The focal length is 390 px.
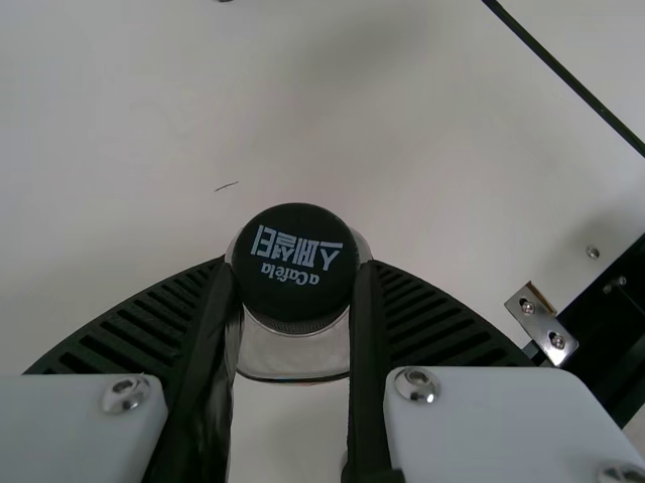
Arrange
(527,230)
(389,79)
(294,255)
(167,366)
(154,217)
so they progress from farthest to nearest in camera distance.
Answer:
(389,79)
(527,230)
(154,217)
(294,255)
(167,366)

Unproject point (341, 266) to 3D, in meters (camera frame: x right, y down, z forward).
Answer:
(0.006, 0.010, 0.124)

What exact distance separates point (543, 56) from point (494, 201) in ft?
0.727

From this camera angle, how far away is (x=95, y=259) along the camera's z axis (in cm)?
33.3

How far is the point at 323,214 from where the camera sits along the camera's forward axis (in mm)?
134

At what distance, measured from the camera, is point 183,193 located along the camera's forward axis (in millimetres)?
362

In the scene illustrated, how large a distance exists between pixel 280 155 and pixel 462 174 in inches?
7.35

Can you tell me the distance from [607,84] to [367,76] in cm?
30.1

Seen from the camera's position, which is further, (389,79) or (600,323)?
(389,79)

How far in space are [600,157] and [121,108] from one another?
0.512 meters

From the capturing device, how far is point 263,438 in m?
0.304

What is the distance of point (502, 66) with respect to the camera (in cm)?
46.2

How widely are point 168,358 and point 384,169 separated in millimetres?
339

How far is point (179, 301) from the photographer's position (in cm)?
10.3

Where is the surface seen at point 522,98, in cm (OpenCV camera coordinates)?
(23.0, -15.8, 45.0)

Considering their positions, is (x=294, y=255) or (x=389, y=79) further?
(x=389, y=79)

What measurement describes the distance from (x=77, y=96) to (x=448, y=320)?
426mm

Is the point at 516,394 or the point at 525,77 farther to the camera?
the point at 525,77

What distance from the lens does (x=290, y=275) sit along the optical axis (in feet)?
0.400

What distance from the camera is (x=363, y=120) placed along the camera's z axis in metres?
0.412

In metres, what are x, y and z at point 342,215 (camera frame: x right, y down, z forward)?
(0.018, -0.018, 0.373)

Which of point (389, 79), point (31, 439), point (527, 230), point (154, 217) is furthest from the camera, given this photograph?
point (389, 79)

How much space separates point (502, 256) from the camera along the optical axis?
1.246ft
